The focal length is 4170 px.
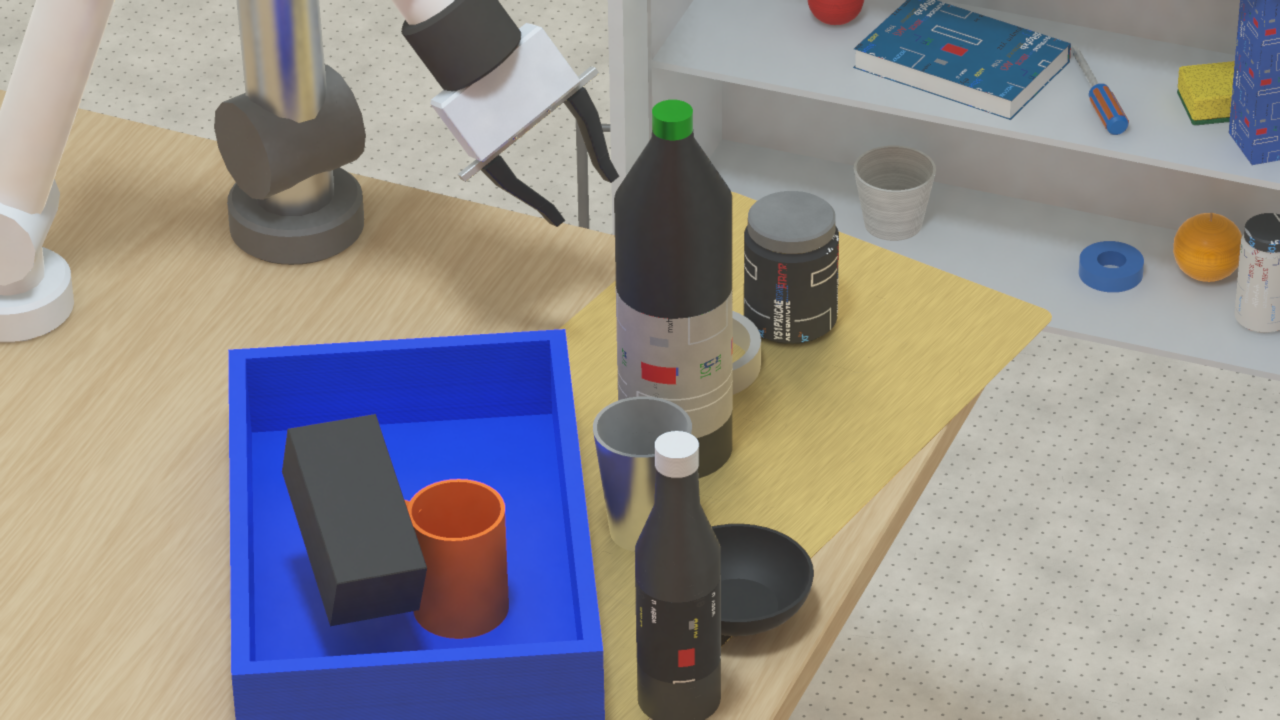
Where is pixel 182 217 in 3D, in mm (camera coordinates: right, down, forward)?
(-382, -119, 3484)

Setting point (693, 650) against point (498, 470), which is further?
point (498, 470)

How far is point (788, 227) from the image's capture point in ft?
10.76

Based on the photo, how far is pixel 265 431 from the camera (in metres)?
3.24

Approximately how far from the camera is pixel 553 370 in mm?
3183

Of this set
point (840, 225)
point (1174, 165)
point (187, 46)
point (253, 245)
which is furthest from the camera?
point (187, 46)

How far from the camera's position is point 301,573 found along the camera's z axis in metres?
3.11

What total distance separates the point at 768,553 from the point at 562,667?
0.23 metres

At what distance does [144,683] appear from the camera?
9.893 ft

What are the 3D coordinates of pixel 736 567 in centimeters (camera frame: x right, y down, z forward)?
(7.2, 15.4, 309.6)

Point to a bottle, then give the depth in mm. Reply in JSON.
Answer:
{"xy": [678, 592], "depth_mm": 2896}

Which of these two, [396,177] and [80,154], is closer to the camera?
[80,154]

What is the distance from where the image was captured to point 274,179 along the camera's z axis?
336.9cm

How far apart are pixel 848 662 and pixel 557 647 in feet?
3.85

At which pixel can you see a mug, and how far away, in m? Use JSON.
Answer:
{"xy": [461, 558], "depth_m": 2.999}

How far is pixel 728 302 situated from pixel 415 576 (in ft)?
1.11

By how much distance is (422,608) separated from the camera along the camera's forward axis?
9.983 ft

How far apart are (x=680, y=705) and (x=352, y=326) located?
1.802ft

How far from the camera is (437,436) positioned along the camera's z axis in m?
3.24
